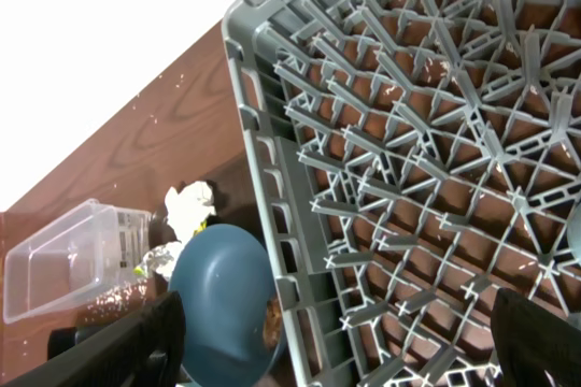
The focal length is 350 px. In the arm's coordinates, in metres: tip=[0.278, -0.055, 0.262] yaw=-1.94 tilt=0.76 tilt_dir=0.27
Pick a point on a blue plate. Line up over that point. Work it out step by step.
Blue plate: pixel (221, 280)
Going straight down, the gripper lands at: (483, 269)
Gap right in the picture: about -0.349 m
Gap up in the picture: about -0.028 m
Picture right, in the arm's axes = (cos(yaw), sin(yaw)) = (cos(-1.94), sin(-1.94)) = (-0.361, -0.933)
Picture up, in the arm's axes = (-sin(yaw), cos(yaw)) = (0.933, -0.361)
Move = gap right * picture right + gap up * picture up = -0.349 * (-0.361, -0.933) + (-0.028) * (0.933, -0.361) = (0.100, 0.336) m
Goal = tip + move = (0.278, -0.055) + (0.100, 0.336) = (0.378, 0.281) m
Distance to move = sqrt(0.100^2 + 0.336^2) = 0.351 m
Lined up already (within 0.02 m)? 0.351 >= 0.02, so no
